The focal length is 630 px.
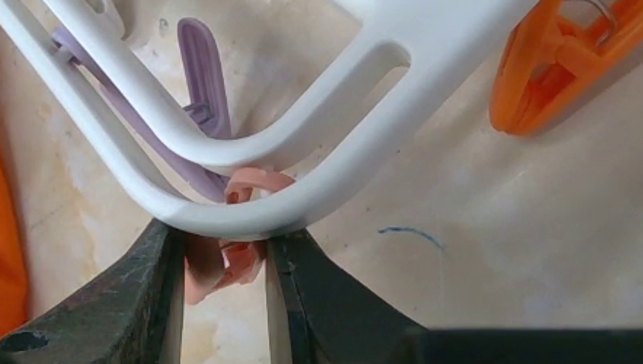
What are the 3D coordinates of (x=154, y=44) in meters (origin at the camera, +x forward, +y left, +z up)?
(0.212, 0.058, 0.048)

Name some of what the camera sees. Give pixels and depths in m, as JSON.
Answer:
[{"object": "pink clip", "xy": [226, 264], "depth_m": 0.134}, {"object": "purple clip", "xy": [204, 76], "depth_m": 0.179}, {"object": "orange clip", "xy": [604, 32], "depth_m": 0.150}]

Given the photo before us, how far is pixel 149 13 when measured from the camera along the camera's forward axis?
0.696 ft

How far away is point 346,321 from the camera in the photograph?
0.083 m

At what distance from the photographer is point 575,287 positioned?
0.162 meters

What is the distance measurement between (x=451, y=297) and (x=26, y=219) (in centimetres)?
16.9

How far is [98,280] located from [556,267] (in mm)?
114

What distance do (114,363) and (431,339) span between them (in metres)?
0.035

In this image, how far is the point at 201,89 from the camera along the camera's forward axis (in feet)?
0.590

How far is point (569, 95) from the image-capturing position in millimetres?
154

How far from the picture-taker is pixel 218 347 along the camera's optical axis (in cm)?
20.8

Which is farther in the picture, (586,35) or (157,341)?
(586,35)

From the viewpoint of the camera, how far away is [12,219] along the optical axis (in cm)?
24.4

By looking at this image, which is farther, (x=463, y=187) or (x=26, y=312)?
(x=26, y=312)

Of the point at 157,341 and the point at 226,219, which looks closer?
the point at 157,341

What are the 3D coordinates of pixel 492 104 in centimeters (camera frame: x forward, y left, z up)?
(15.8, -4.1, 1.9)

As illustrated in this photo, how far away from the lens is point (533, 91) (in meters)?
0.155
